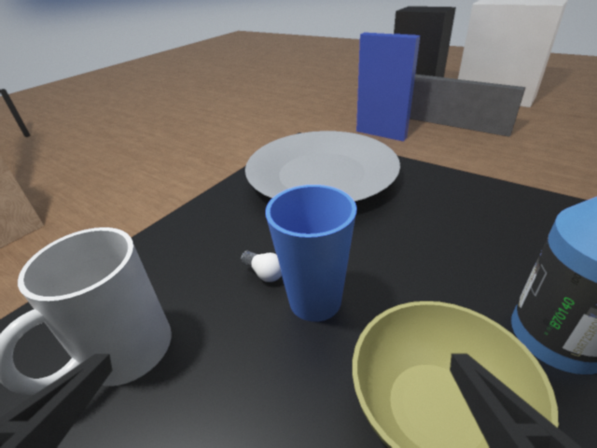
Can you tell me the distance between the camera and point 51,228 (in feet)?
5.775

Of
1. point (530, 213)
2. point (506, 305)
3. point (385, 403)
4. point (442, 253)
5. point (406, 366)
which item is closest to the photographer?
point (385, 403)

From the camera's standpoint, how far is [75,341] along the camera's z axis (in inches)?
9.53

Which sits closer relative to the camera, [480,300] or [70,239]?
[70,239]

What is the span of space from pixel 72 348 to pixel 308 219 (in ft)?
0.641

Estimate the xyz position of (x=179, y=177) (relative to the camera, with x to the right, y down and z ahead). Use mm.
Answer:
(-681, -264, 2081)

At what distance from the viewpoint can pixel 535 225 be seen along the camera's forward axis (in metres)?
0.395

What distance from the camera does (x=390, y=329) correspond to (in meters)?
0.266

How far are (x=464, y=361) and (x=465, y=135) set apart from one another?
247.8 cm

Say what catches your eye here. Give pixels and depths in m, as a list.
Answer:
- plate (324, 163): 0.527 m
- cup (312, 254): 0.254 m
- bowl (423, 381): 0.260 m
- bulb (263, 265): 0.336 m
- mug (92, 312): 0.231 m

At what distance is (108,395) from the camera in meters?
0.271

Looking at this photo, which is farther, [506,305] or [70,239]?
[506,305]

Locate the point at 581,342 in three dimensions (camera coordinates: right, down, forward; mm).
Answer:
(190, 79, 244)

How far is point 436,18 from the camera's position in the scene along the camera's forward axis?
2353 millimetres

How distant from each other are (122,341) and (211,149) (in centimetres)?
221.5

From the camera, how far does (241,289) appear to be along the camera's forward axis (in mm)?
347

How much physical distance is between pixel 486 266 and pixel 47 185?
2.417 metres

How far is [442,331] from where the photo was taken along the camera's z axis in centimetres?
26.9
